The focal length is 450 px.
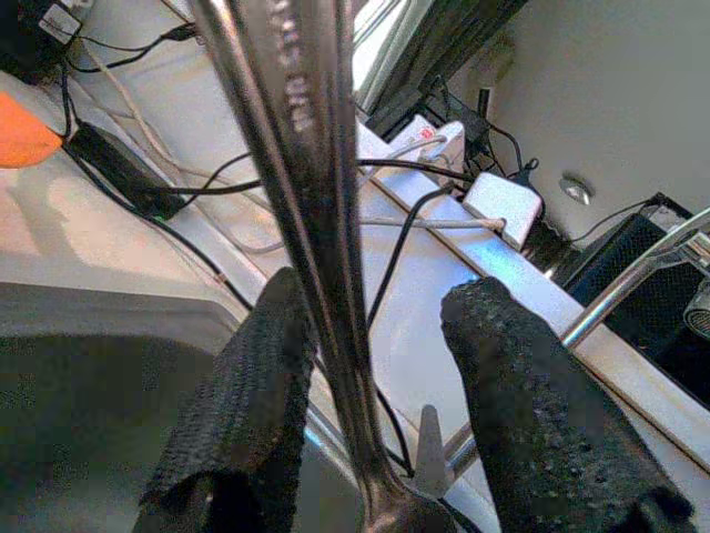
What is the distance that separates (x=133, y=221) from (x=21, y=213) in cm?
14.3

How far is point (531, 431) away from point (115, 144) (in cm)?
56.1

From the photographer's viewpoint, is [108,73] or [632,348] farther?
[108,73]

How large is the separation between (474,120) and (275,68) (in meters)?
0.505

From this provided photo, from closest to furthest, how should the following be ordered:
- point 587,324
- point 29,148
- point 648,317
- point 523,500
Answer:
point 523,500 < point 29,148 < point 587,324 < point 648,317

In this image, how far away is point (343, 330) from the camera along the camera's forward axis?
66 mm

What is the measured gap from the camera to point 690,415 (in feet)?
1.226

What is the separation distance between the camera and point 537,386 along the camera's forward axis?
0.066 metres

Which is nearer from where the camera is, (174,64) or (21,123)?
(21,123)

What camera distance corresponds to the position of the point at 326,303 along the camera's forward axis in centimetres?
6.3

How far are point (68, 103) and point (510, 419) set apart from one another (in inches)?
24.78

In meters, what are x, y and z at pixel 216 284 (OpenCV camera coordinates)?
(-0.147, 0.026, 0.479)

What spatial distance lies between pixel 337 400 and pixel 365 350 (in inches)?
0.60

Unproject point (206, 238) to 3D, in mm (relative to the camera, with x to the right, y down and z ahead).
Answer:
(-169, -25, 512)

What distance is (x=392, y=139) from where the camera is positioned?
0.535 m

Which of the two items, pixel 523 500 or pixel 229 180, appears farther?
pixel 229 180

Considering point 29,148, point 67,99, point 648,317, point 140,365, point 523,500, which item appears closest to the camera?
point 523,500

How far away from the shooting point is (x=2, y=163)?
0.224 meters

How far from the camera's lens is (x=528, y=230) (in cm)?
41.0

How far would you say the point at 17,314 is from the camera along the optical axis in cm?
23.2

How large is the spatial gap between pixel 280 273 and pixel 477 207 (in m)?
0.351

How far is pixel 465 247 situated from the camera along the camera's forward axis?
1.433 ft

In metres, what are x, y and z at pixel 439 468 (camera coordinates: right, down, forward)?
(0.067, 0.161, 0.344)
